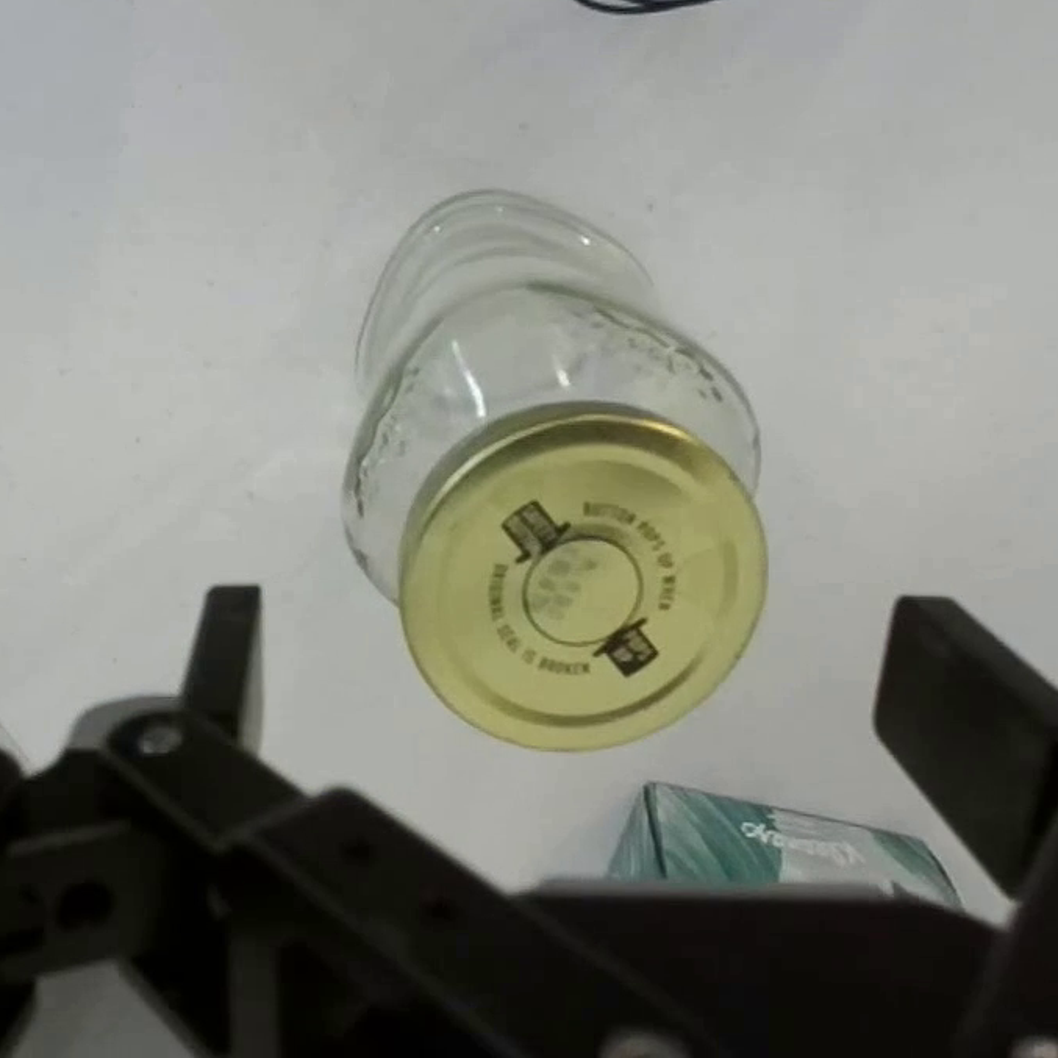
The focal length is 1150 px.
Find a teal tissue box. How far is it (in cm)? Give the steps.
Position in the image: (760, 846)
Opposite edges: (622, 830), (939, 863)
Apparent span = sqrt((939 - 622)^2 + (863 - 830)^2) = 319 px
Actual span: about 11.7 cm
Depth = focal length * actual span / apparent span = 1150 * 11.7 / 319 = 42.2 cm
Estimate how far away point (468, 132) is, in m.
0.341
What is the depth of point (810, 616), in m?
0.406
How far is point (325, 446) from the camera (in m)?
0.385
